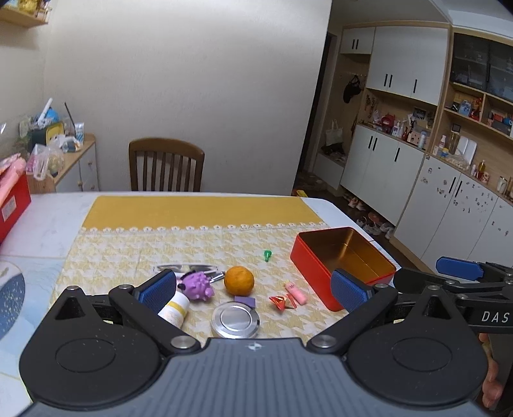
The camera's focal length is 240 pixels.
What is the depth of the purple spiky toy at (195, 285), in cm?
40.0
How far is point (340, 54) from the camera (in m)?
2.59
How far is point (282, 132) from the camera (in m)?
1.46
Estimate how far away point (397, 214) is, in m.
2.09
